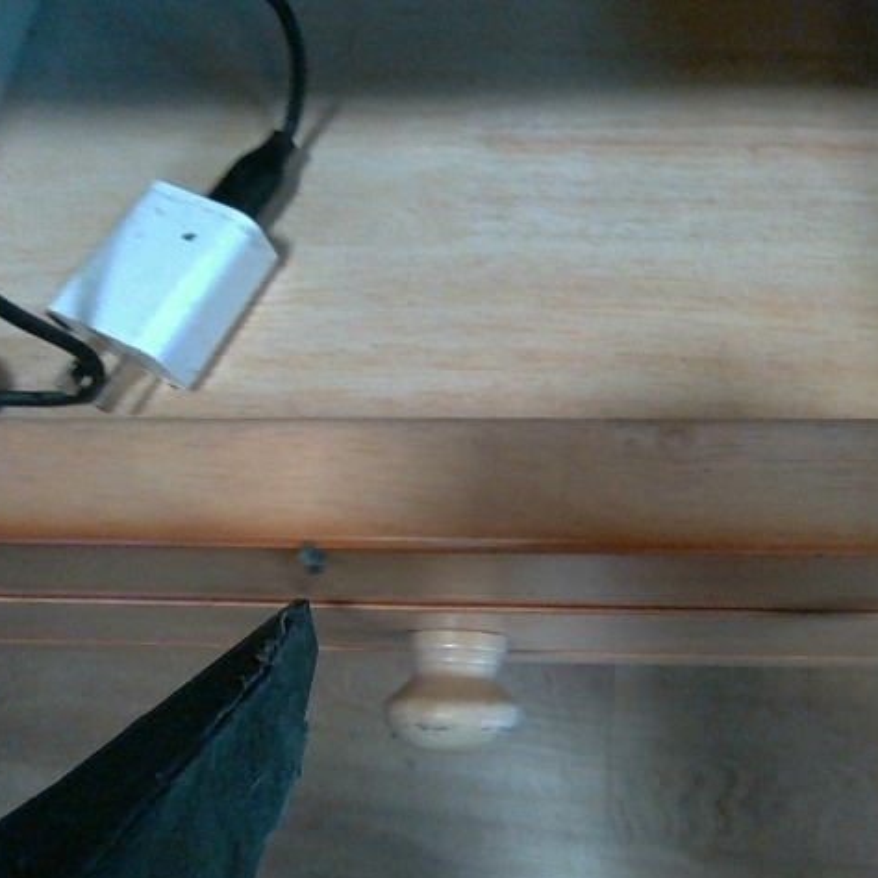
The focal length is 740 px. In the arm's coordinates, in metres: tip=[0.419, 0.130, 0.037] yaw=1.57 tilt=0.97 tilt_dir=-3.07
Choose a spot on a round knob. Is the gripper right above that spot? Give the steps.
Round knob: at (454, 682)
Where the gripper would land: (599, 618)
Offset right in the picture ≈ -0.022 m
Offset up in the picture ≈ -0.007 m
Picture right, in the arm's axes = (cos(yaw), sin(yaw)) = (cos(1.57), sin(1.57)) = (0.001, 1.000)
Picture up, in the arm's axes = (-sin(yaw), cos(yaw)) = (-1.000, 0.001)
Move = offset right × picture right + offset up × picture up = -0.022 × (0.001, 1.000) + (-0.007) × (-1.000, 0.001) = (0.007, -0.022) m
New position = tip + move = (0.419, 0.130) + (0.007, -0.022) = (0.426, 0.108) m
Length of the move = √(0.007² + (-0.022)²) = 0.023 m
Lined up (within 0.02 m)? 0.023 ≥ 0.02, so no
